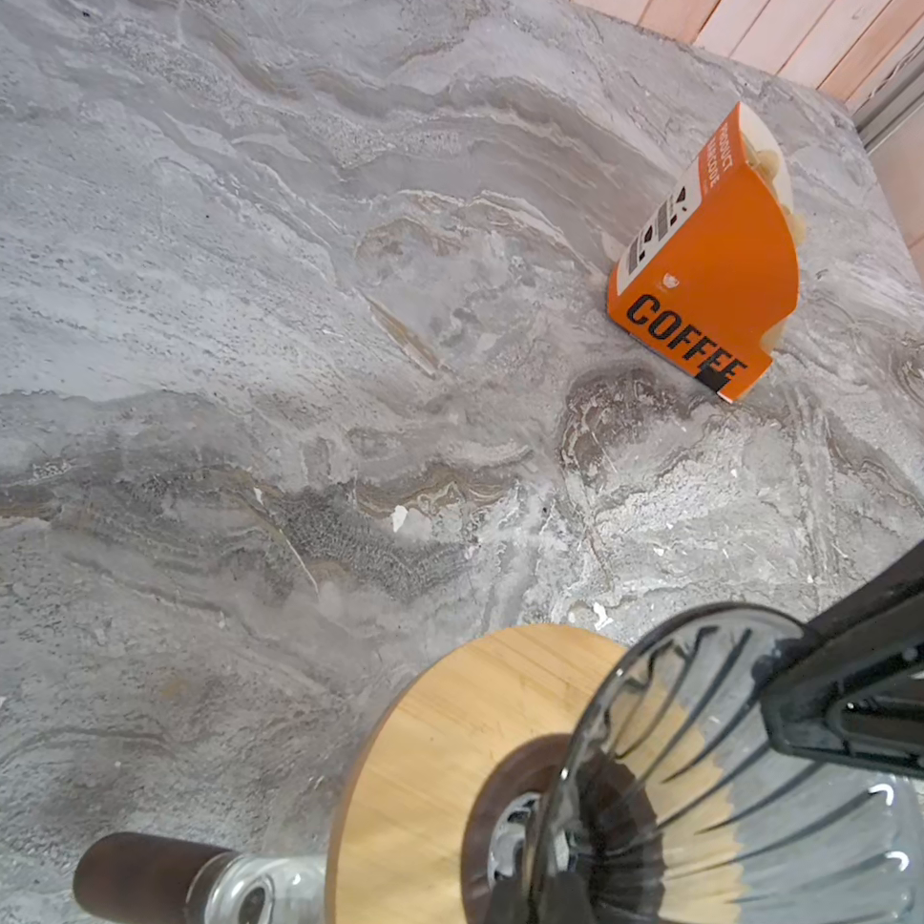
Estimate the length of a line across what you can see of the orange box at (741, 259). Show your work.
Real span ≈ 9.6 cm
Endpoints: (664, 201), (798, 302)
Span in the image = √((798 − 664)² + (302 − 201)²) = 168 px
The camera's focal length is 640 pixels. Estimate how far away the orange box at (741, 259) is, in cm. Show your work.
Depth = focal length × real span ÷ span in the image = 640 × 9.6 ÷ 168 = 36.6 cm
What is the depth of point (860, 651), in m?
0.13
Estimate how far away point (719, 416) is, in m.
0.45
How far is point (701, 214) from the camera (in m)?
0.35
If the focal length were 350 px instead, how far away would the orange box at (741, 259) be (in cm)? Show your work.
Depth = focal length × real span ÷ span in the image = 350 × 9.6 ÷ 168 = 20.0 cm
